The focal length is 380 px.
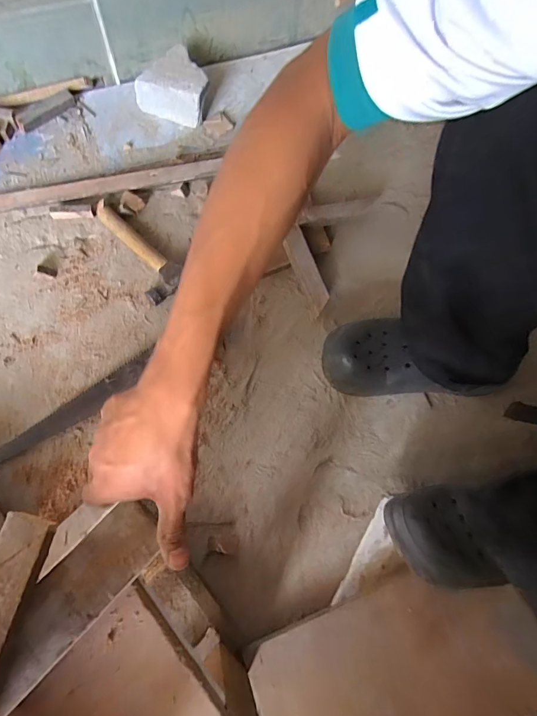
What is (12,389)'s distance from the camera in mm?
555

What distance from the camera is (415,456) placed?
1.990 ft

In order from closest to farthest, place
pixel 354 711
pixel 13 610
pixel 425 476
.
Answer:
1. pixel 13 610
2. pixel 354 711
3. pixel 425 476

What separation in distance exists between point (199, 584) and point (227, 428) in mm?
208

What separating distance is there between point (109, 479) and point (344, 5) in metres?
1.115

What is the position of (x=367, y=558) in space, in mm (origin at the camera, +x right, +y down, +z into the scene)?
(126, 271, 549)

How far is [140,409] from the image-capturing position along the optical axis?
0.849 feet

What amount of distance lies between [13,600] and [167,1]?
1091 millimetres

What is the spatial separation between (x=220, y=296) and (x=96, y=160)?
25.54 inches

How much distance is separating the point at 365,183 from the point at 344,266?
0.186 meters

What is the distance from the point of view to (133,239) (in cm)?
64.3

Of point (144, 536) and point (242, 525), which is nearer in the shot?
point (144, 536)

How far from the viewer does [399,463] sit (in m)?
0.599

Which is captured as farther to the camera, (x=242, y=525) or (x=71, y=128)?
(x=71, y=128)

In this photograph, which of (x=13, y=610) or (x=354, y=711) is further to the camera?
(x=354, y=711)

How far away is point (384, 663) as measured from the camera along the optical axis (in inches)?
18.92

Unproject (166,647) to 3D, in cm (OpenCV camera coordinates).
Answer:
(-8.6, 23.5, 30.5)

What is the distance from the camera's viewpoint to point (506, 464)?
0.599 m

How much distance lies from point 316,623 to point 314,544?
0.294 ft

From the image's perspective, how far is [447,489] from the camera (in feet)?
1.724

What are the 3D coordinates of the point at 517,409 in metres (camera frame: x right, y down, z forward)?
(0.280, 0.059, 0.494)

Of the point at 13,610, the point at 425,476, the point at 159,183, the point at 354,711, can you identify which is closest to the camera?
the point at 13,610

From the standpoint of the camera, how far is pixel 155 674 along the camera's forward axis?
0.975 feet
